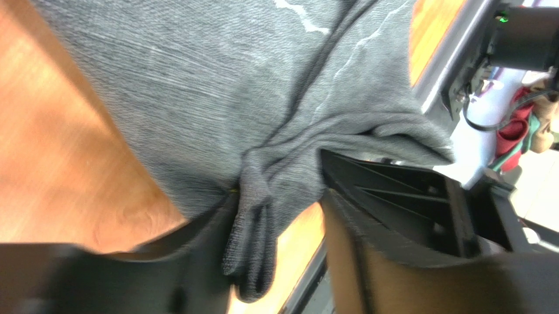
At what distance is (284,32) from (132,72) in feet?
0.23

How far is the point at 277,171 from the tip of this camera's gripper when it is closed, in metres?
0.01

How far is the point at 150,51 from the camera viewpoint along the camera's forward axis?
0.10m

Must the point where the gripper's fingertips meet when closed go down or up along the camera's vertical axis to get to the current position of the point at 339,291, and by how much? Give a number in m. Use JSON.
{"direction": "down", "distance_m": 0.030}

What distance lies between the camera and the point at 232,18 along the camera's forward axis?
11.3 cm

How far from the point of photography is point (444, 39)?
0.27 metres

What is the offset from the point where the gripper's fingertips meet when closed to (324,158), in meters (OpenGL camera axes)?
(0.025, 0.020, -0.023)

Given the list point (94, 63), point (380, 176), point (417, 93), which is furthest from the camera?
point (417, 93)

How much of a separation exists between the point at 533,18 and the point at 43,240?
0.42m

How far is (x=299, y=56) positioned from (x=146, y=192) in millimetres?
98

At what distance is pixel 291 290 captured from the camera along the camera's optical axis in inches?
9.68

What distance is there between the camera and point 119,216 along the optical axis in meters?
0.12

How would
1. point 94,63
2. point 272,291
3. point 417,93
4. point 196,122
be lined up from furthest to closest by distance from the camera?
point 417,93 → point 272,291 → point 196,122 → point 94,63

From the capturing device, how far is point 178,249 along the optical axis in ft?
0.23

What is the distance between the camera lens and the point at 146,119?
104 millimetres

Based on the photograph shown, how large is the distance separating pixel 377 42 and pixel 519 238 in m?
0.13

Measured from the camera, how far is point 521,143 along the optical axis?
1.916 ft

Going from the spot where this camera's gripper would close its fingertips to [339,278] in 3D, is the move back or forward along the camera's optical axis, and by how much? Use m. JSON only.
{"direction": "back", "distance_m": 0.044}

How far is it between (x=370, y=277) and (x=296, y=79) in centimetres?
10.8

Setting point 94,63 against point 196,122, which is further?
point 196,122

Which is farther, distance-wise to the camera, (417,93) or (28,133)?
(417,93)

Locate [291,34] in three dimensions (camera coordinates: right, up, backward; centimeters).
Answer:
(0.4, 6.0, -13.6)

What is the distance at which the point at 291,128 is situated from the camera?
15.5 cm

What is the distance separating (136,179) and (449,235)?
0.472 ft

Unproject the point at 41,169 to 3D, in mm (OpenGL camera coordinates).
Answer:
(-82, -3, -95)

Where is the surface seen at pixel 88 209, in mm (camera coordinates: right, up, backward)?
(-76, -19, -109)

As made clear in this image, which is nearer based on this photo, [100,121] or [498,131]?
[100,121]
